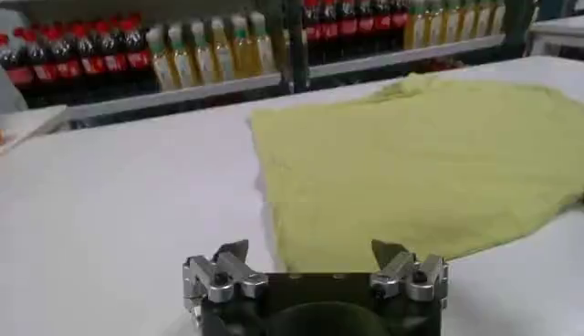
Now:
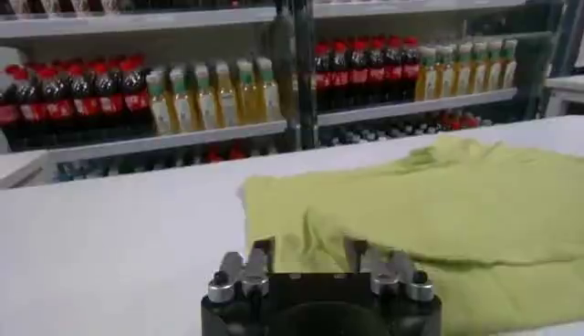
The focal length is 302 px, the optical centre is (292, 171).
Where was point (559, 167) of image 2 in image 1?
[503, 99]
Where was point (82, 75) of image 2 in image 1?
[86, 35]
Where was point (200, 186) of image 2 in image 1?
[204, 125]
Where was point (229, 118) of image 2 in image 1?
[226, 73]
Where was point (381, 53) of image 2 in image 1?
[371, 3]
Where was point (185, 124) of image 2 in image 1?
[186, 80]
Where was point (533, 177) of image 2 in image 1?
[478, 107]
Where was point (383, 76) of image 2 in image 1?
[372, 26]
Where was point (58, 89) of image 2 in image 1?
[66, 49]
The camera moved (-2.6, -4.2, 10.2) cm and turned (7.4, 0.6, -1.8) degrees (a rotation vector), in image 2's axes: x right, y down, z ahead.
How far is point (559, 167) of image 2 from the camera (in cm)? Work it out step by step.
Match in image 1: (503, 99)
Lens distortion: small
Without the rotation = (503, 99) rotated by (-7.4, -0.6, 1.8) degrees = (496, 146)
Shift in x = 496 - 559 = -63 px
Pixels from centre = 496 - 292 = 204 px
Depth = (focal length * move right - pixels from centre * move ahead) / shift = (302 * (-2.6) - 204 * 10.2) / (-63) = (-785.2 - 2080.8) / (-63) = -2866 / (-63) = 45.5 cm
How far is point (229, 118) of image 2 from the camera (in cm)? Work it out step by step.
Match in image 1: (226, 73)
Lens distortion: small
Without the rotation = (226, 73) rotated by (-7.4, -0.6, 1.8) degrees = (227, 112)
Shift in y = 112 - 118 = -6 px, too small to triangulate
Estimated depth: about 102.8 cm
